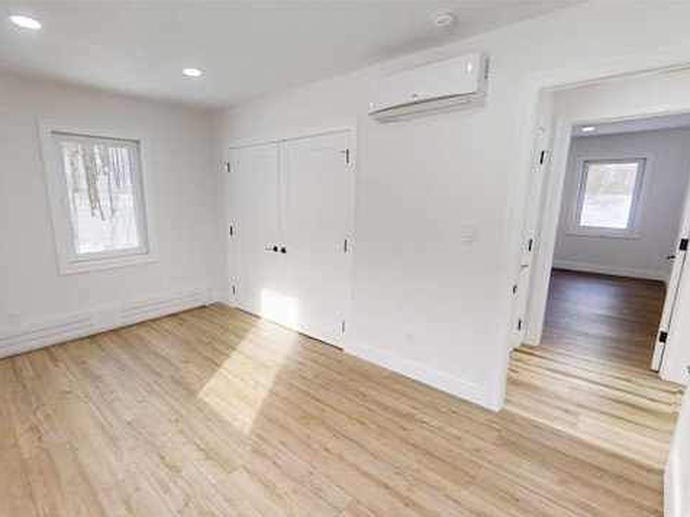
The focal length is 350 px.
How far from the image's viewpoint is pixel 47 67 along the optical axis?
2.42 meters

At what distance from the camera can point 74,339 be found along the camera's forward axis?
3.18 metres

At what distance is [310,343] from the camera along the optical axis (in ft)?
11.3

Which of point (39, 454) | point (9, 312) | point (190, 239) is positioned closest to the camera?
point (39, 454)

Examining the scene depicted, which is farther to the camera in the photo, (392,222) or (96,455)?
(392,222)

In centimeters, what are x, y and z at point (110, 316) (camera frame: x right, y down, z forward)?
(-249, 62, 345)

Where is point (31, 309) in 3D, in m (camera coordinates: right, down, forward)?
(-2.91, 0.47, 2.91)

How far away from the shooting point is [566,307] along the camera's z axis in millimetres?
5037

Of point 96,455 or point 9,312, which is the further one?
point 9,312

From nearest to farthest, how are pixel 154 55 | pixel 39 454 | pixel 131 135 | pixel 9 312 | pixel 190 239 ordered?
pixel 39 454 → pixel 154 55 → pixel 9 312 → pixel 131 135 → pixel 190 239

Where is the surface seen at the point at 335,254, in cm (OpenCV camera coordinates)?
(-12, -4, 328)

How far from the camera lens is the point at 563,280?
6669mm

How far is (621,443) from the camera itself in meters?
2.34

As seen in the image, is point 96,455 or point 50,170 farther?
point 50,170

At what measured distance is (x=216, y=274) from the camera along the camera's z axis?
14.6 feet

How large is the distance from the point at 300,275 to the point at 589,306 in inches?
156

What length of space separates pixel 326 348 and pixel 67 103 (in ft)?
10.8

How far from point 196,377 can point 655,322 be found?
510 cm

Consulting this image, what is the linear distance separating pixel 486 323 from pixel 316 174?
1.86m

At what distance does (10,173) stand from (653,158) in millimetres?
8795

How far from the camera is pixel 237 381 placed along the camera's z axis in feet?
8.81

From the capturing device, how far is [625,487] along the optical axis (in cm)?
200

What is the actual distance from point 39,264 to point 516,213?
3.90m
